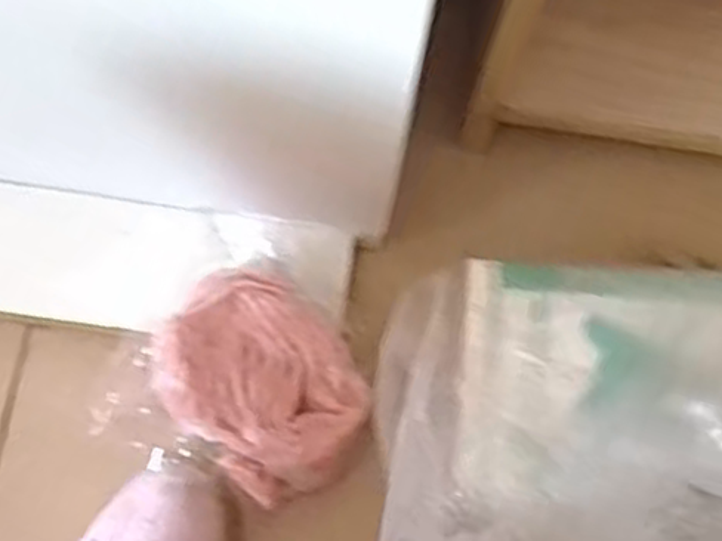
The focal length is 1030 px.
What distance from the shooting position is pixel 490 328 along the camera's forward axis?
46.7 centimetres

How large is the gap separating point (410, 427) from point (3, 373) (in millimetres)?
315

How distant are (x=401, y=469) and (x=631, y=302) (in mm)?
164

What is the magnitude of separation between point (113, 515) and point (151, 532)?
0.118 feet

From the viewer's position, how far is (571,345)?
46.5cm

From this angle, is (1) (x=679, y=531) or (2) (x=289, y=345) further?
(2) (x=289, y=345)

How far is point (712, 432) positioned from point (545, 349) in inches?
3.13

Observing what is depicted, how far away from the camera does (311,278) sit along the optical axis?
0.614 meters

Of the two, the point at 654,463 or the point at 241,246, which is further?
the point at 241,246

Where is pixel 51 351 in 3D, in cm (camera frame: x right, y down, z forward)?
(-18.4, 4.8, 61.2)

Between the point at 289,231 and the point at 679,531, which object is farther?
the point at 289,231

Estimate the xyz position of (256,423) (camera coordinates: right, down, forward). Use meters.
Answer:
(-0.056, 0.083, 0.557)

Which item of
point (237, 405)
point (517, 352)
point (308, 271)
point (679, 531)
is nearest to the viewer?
point (679, 531)

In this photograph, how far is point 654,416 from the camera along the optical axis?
43.6cm

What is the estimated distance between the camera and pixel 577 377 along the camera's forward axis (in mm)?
459

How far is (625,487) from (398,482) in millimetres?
106

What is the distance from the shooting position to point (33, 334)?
2.033ft

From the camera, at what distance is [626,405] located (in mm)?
442

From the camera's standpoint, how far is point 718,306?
48.6 centimetres

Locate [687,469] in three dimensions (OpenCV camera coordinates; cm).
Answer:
(13.2, 8.1, 41.9)

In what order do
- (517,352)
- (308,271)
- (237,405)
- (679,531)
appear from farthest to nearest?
1. (308,271)
2. (237,405)
3. (517,352)
4. (679,531)

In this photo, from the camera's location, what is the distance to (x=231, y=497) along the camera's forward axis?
1.787ft
